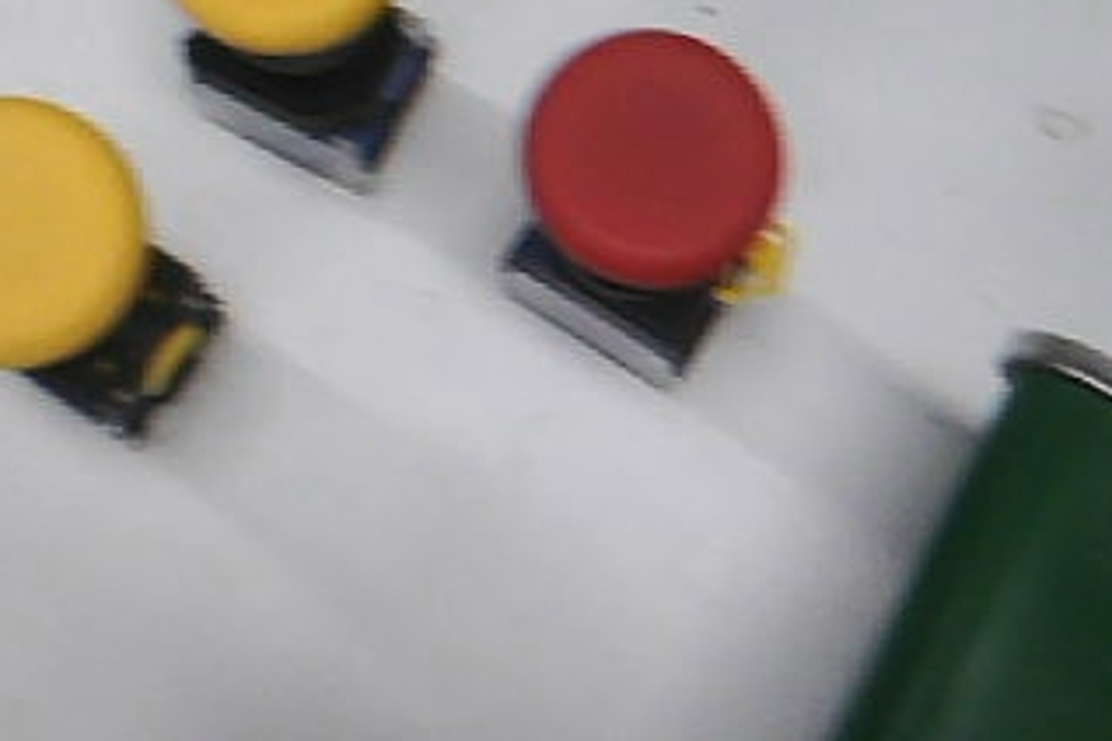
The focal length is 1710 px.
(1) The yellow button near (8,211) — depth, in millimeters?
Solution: 237 mm
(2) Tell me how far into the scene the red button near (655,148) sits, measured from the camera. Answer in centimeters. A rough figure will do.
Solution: 24 cm
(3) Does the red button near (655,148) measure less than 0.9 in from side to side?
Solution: nope
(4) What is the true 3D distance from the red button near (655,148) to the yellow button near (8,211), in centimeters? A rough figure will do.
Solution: 9 cm
